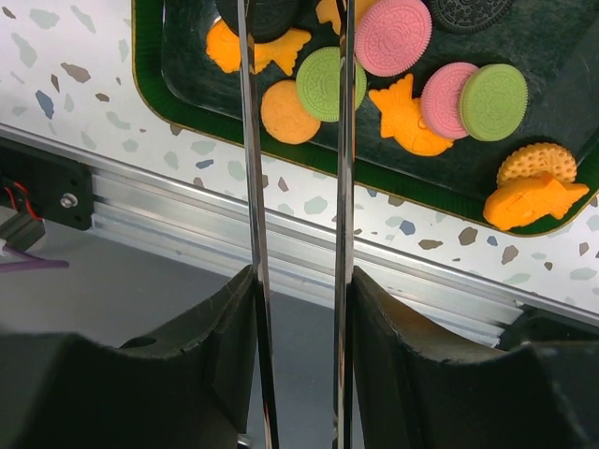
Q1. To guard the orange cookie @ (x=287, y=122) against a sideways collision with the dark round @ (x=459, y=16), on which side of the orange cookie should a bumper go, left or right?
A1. right

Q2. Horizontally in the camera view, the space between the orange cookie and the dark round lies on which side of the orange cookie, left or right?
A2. right

